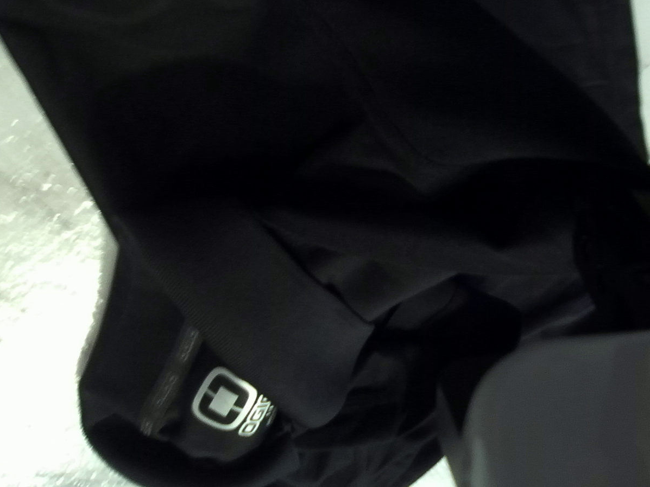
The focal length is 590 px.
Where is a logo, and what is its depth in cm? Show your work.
Position in the image: (228, 404)
Edges: (217, 429), (248, 382)
Apparent size = √((248 − 217)² + (429 − 382)²) = 56 px
Physical size ≈ 3.1 cm
Depth = focal length × physical size / apparent size = 590 × 3.1 / 56 = 32.7 cm
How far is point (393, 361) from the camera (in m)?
0.400
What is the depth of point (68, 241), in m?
0.286
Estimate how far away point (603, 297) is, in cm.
10.9
